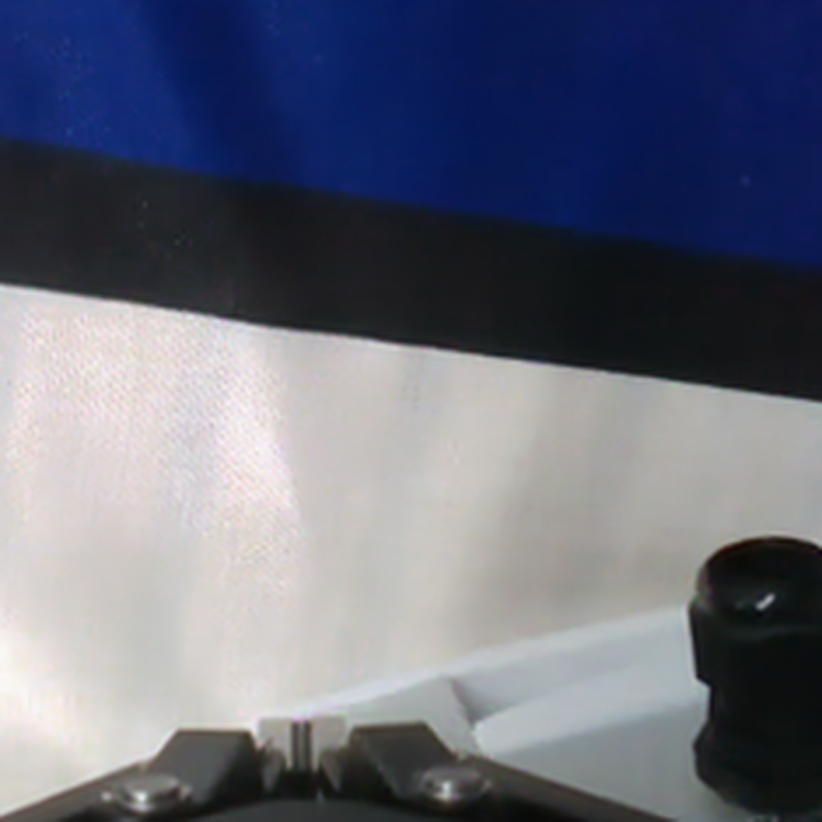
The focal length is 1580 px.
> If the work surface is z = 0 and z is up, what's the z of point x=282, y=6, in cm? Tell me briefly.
Its height is 0.0 centimetres.
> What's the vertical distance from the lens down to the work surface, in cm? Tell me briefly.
The camera is at 27.9 centimetres.
